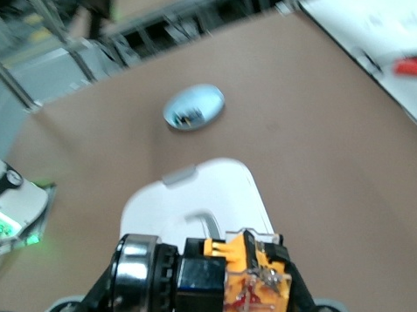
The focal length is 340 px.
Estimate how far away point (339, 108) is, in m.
0.848
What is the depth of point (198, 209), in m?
0.552
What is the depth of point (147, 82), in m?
1.262
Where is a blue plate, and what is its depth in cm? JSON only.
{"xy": [193, 108], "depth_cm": 102.3}
